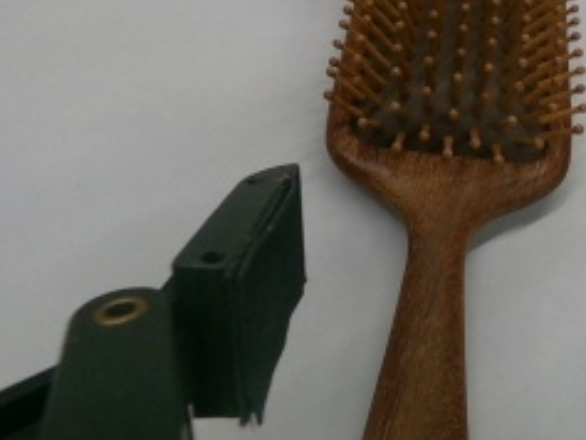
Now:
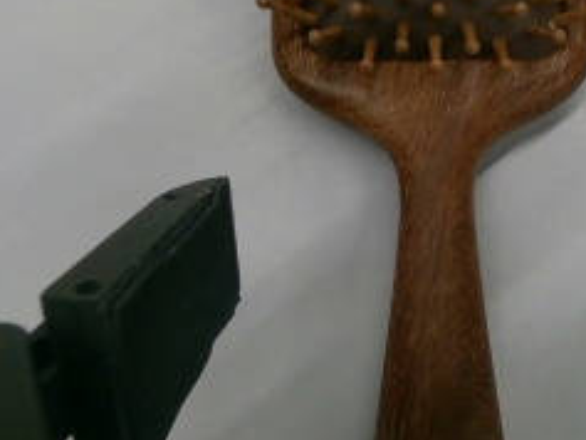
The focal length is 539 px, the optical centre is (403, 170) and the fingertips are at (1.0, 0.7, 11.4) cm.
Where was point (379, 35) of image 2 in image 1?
[408, 131]
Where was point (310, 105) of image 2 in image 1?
[347, 175]
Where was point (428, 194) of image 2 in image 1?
[430, 250]
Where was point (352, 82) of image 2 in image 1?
[382, 163]
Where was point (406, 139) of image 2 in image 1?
[418, 208]
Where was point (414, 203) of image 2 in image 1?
[418, 256]
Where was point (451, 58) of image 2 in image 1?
[459, 154]
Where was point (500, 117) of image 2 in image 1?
[492, 202]
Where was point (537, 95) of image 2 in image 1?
[522, 189]
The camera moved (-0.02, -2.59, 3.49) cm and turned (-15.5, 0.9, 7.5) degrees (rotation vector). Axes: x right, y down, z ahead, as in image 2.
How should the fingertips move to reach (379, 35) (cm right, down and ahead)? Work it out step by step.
In image 1: (408, 131)
Lens distortion: small
With the camera's turn undone = (408, 131) rotated by (15.5, -0.9, -7.5) degrees = (384, -22)
Disparity in y = -22 − 35 = -57 px
Pixels from centre = -22 − 170 = -192 px
Depth = (focal length × move down − pixels from centre × move ahead) ÷ disparity = (539 × (-2.59) − (-192) × 3.49) ÷ (-57) = (-1396.01 − (-670.08)) ÷ (-57) = -725.93 ÷ (-57) = 12.7 cm
Right of the camera = (x − centre x) × depth ÷ focal length = (379 − 403) × 12.7 ÷ 539 = -0.6 cm
Down from the camera = (y − centre y) × depth ÷ focal length = (35 − 170) × 12.7 ÷ 539 = -3.2 cm
From the fingertips = (right, down, depth) − fingertips = (-0.6, -3.2, 12.7) − (1.0, 0.7, 11.4) = (-1.6, -3.9, 1.3) cm
If I closed now, would that point be between the fingertips? no
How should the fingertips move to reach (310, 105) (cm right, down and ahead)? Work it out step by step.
In image 1: (347, 175)
Lens distortion: small
With the camera's turn undone = (347, 175) rotated by (15.5, -0.9, -7.5) degrees = (328, 34)
Disparity in y = 34 − 105 = -71 px
Pixels from centre = 34 − 170 = -136 px
Depth = (focal length × move down − pixels from centre × move ahead) ÷ disparity = (539 × (-2.59) − (-136) × 3.49) ÷ (-71) = (-1396.01 − (-474.64)) ÷ (-71) = -921.37 ÷ (-71) = 13.0 cm
Right of the camera = (x − centre x) × depth ÷ focal length = (310 − 403) × 13.0 ÷ 539 = -2.2 cm
Down from the camera = (y − centre y) × depth ÷ focal length = (105 − 170) × 13.0 ÷ 539 = -1.6 cm
From the fingertips = (right, down, depth) − fingertips = (-2.2, -1.6, 13.0) − (1.0, 0.7, 11.4) = (-3.2, -2.3, 1.6) cm
If I closed now, would that point be between the fingertips? no
